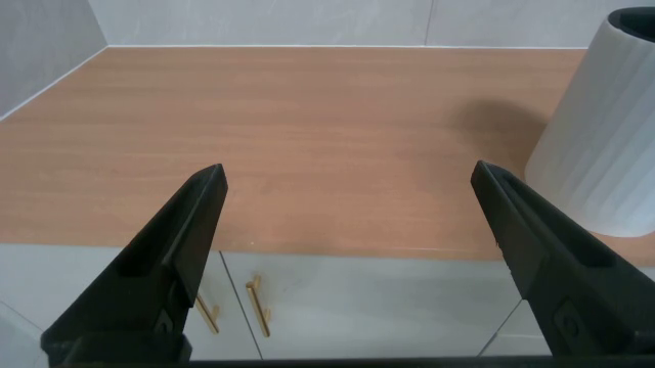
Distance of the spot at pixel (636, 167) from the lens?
317 mm.
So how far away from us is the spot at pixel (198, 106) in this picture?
598 mm.
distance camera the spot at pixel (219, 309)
500 mm.
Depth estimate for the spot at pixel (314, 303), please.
470 mm.
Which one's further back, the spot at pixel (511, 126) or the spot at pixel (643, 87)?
The spot at pixel (511, 126).
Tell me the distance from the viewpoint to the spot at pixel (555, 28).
774 mm.
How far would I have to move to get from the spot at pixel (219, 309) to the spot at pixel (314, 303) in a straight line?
150 mm.
